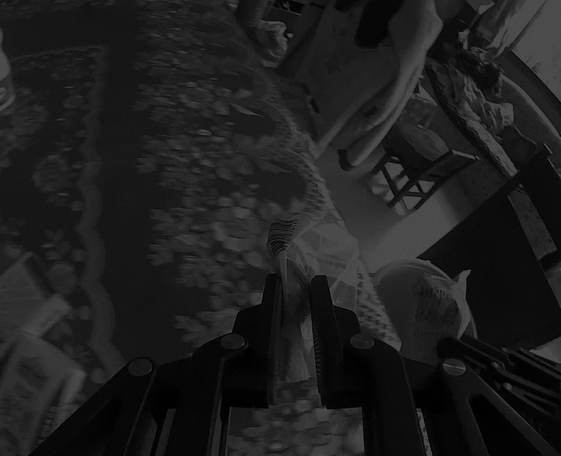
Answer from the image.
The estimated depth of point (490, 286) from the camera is 592mm.
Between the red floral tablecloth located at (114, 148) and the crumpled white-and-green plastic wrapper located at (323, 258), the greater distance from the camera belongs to the red floral tablecloth.
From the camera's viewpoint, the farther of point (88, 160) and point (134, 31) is point (134, 31).
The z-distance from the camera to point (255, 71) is 467mm.
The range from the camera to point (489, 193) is 1921mm.
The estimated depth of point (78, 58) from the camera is 341mm.
